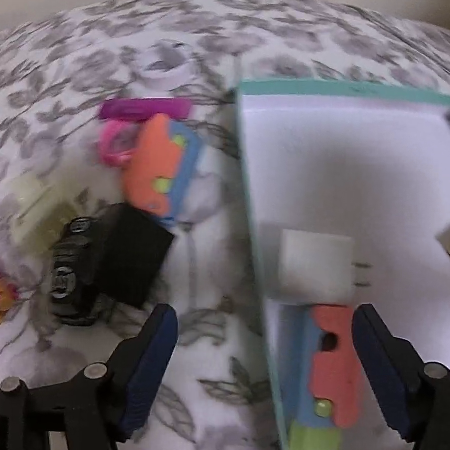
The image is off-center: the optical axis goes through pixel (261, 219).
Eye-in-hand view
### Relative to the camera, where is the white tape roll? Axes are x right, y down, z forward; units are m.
(-0.097, -0.163, 0.272)

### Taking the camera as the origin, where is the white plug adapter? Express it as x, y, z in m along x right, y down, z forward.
(0.030, 0.021, 0.168)

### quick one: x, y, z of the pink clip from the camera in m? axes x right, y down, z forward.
(-0.089, -0.091, 0.213)

